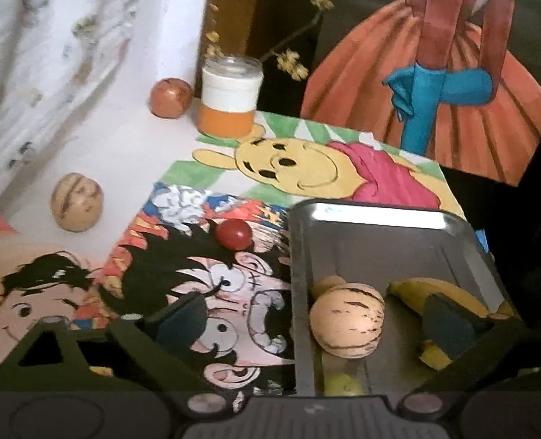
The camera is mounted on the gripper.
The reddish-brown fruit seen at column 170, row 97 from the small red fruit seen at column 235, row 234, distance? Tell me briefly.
Looks like 29.6 cm.
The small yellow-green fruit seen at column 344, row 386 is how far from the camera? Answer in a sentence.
It's 20.9 cm away.
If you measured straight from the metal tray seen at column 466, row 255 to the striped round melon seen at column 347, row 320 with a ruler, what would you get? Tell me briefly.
20.3 cm or so.
